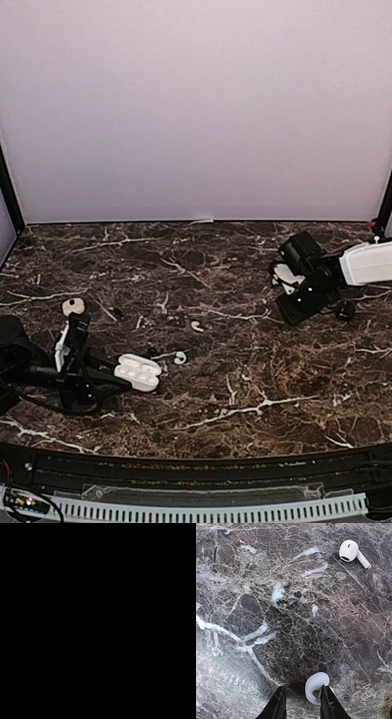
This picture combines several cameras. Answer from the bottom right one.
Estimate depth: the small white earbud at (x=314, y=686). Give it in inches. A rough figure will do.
4 inches

